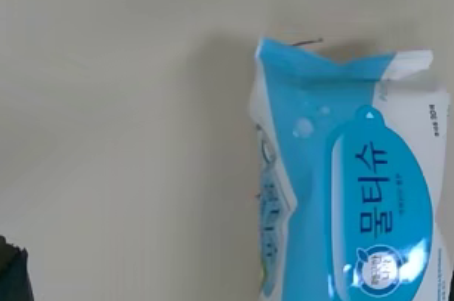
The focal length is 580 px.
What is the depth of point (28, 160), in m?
0.248
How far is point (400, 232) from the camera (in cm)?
22.2
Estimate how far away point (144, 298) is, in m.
0.256
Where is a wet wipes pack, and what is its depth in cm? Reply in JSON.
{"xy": [351, 133], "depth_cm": 22.3}
